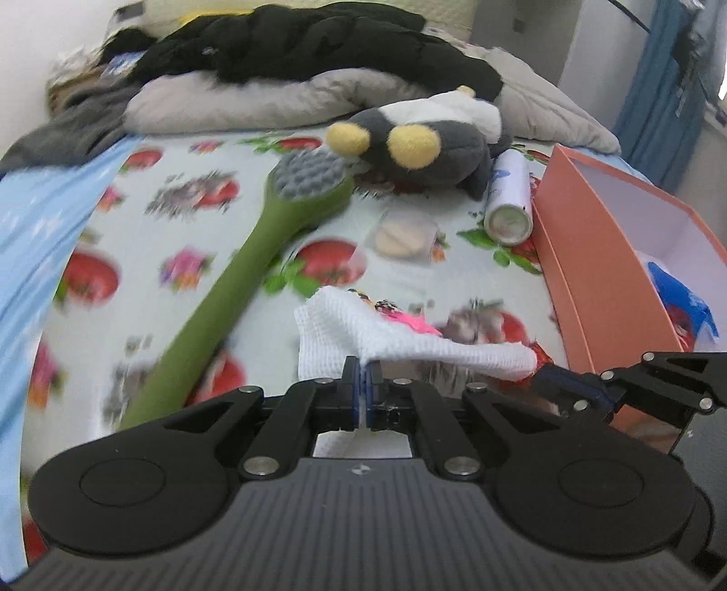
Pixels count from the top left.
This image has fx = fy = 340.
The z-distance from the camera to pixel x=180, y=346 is 0.223 m.
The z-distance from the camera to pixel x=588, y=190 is 0.284 m.
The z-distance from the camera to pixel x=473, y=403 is 0.093 m.
